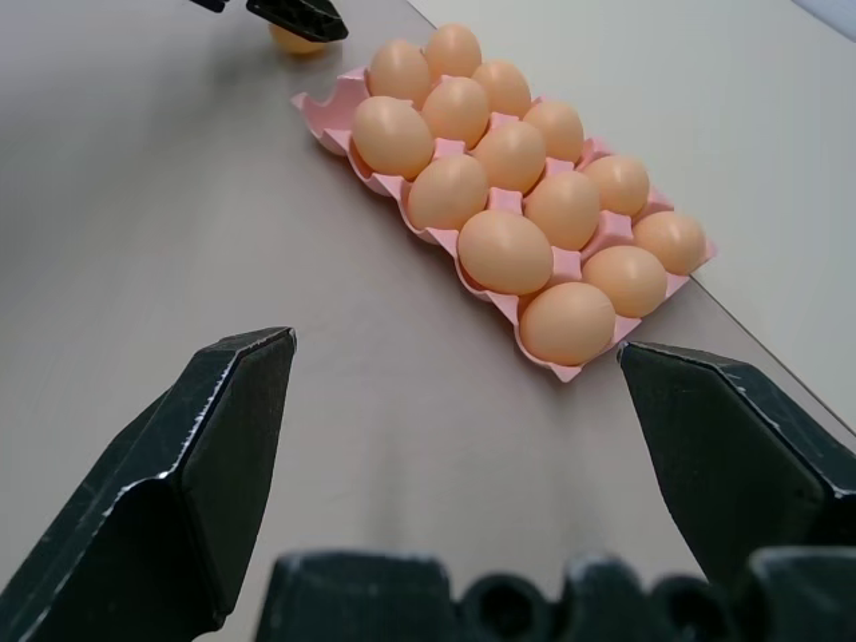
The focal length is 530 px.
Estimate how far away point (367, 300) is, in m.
0.282
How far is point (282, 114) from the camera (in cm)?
34.6
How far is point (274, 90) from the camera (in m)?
0.356
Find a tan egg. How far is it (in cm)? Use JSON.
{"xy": [391, 134], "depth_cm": 28.4}
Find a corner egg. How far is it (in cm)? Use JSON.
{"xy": [447, 194], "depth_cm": 27.0}
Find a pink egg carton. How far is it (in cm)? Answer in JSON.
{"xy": [328, 119], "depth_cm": 33.0}
